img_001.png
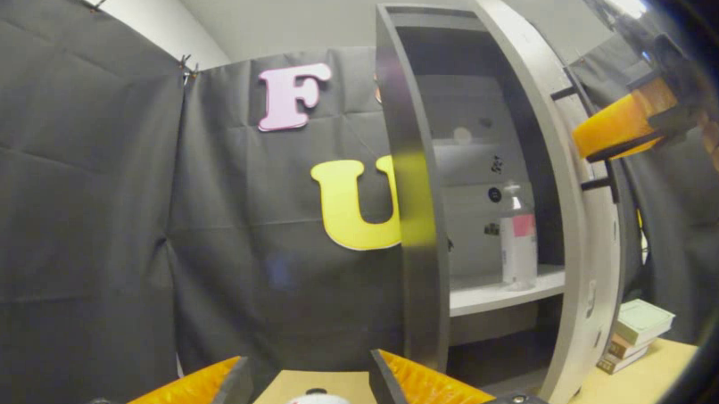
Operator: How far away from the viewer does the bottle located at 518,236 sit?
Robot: The camera is 0.438 m from the bottle located at 518,236.
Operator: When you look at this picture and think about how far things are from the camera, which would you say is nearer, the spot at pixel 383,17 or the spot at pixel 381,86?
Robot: The spot at pixel 383,17.
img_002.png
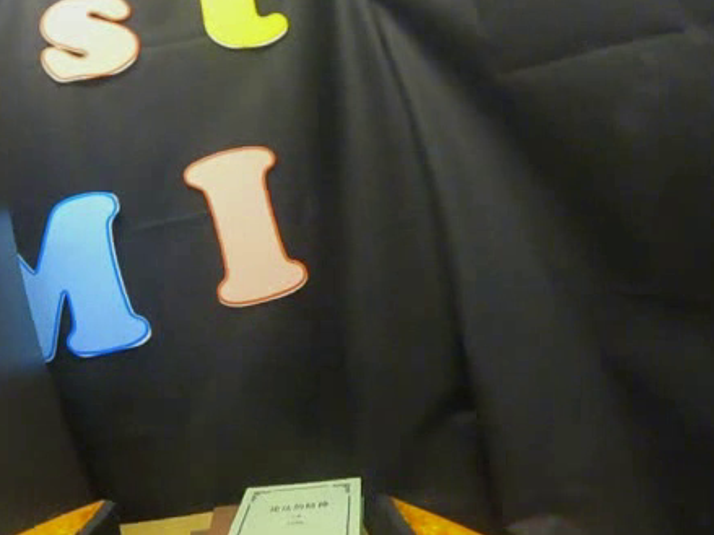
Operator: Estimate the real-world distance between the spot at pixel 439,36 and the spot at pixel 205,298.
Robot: The distance is about 0.639 m.
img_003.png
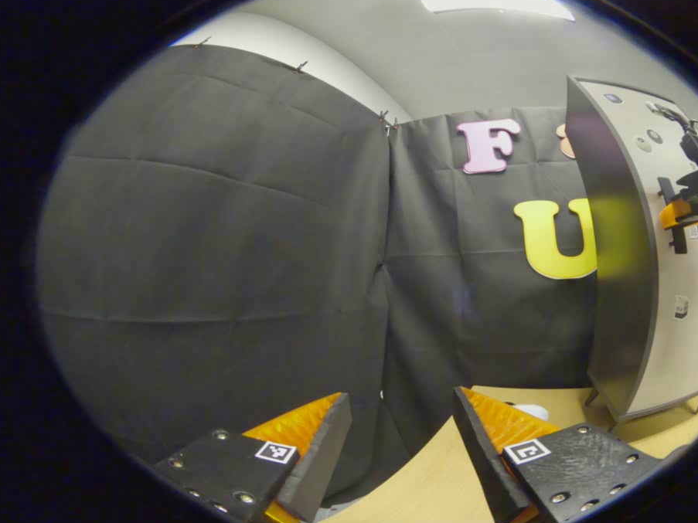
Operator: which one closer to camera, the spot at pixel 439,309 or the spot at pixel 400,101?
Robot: The spot at pixel 439,309 is closer.
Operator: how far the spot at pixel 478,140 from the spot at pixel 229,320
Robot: They're about 1.199 m apart.
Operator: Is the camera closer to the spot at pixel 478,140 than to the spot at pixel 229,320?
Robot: nope
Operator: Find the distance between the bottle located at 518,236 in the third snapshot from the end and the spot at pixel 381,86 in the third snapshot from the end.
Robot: Roughly 0.541 m in a straight line.
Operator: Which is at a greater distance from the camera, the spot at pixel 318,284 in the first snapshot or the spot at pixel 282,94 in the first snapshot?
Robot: Probably the spot at pixel 282,94 in the first snapshot.
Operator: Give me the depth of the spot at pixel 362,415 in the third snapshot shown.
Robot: Approximately 0.763 m.
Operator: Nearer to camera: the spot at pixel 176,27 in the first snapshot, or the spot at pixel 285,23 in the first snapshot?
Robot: The spot at pixel 176,27 in the first snapshot is closer to the camera.
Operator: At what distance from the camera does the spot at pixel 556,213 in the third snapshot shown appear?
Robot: Approximately 0.639 m.
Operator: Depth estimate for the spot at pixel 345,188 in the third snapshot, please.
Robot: The spot at pixel 345,188 in the third snapshot sits about 0.899 m away.
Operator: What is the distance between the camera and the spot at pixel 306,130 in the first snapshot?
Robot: Depth: 0.986 m.
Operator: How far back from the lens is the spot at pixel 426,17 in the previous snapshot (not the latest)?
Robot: Estimated at 0.787 m.
